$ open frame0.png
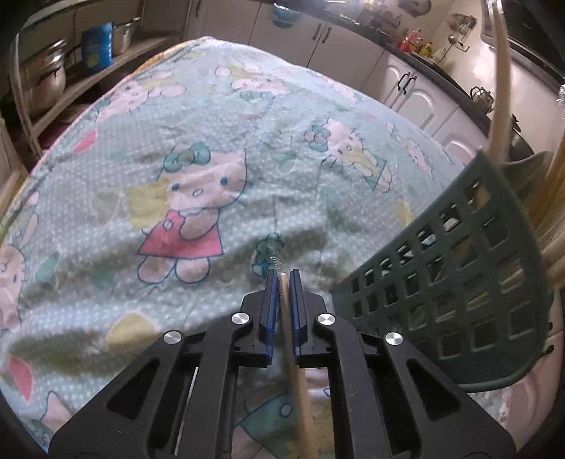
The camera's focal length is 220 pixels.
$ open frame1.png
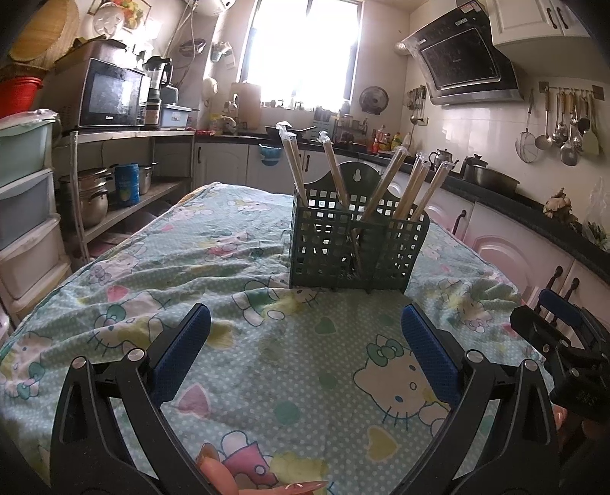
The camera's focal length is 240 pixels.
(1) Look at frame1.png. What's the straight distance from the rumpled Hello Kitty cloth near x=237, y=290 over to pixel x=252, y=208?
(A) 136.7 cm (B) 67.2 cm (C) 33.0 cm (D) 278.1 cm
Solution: C
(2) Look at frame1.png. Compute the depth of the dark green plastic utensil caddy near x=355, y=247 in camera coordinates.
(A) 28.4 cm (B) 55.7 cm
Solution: A
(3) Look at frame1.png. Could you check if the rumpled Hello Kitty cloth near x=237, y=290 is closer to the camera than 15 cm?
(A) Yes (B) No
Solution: B
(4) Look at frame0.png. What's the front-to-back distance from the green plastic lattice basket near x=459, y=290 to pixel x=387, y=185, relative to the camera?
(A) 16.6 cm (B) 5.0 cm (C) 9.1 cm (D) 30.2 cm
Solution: A
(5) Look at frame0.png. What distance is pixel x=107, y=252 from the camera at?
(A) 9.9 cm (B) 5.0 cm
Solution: A
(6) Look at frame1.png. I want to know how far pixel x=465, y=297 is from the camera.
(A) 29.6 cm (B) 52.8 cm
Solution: A
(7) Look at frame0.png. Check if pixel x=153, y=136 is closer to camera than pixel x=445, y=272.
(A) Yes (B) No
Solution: B
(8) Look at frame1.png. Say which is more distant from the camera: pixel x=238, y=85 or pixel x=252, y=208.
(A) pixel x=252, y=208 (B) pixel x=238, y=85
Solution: B
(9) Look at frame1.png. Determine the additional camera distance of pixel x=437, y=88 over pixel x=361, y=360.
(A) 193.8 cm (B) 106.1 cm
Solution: B
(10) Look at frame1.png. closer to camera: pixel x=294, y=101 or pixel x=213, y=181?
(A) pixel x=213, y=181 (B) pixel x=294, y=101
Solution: A
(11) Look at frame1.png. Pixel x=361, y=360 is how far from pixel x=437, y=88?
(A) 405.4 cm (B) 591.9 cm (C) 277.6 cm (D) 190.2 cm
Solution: D
